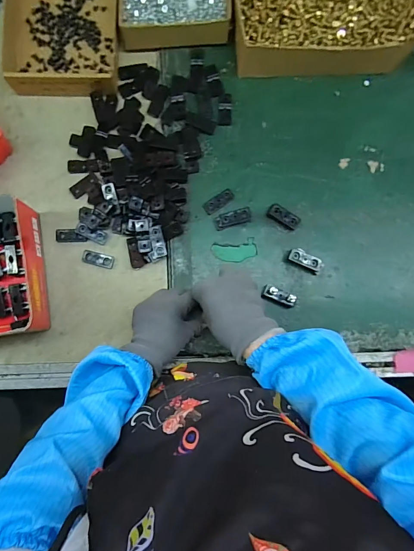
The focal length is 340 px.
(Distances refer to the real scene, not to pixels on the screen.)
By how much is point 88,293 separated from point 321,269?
373 millimetres

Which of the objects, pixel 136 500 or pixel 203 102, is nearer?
pixel 136 500

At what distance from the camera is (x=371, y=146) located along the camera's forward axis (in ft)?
1.976

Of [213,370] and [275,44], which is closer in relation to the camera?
[213,370]

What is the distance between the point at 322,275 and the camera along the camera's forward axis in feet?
1.878

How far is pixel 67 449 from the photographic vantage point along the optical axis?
318mm

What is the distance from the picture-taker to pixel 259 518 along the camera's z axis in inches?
7.75

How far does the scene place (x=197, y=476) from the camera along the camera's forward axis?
0.221 meters

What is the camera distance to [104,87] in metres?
0.554

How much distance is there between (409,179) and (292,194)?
0.614ft

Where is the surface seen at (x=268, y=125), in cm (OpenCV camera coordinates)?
(9.6, -24.5, 59.2)

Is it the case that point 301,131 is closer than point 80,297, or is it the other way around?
point 80,297

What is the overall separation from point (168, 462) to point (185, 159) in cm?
46.2

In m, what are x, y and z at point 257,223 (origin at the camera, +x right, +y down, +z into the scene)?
(0.077, -0.082, 0.571)

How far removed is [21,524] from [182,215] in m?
0.432

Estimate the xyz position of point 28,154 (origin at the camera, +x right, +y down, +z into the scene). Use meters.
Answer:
(-0.306, -0.206, 0.568)

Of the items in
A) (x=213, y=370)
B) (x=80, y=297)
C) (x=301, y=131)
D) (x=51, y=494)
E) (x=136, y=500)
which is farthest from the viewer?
(x=301, y=131)

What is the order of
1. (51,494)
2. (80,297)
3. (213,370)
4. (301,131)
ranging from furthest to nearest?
(301,131)
(80,297)
(213,370)
(51,494)

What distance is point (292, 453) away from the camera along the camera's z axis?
9.63 inches

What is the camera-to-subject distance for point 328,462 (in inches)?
9.80

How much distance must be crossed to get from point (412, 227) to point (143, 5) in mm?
564

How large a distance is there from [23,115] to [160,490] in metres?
0.626

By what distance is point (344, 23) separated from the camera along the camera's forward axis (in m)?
0.553
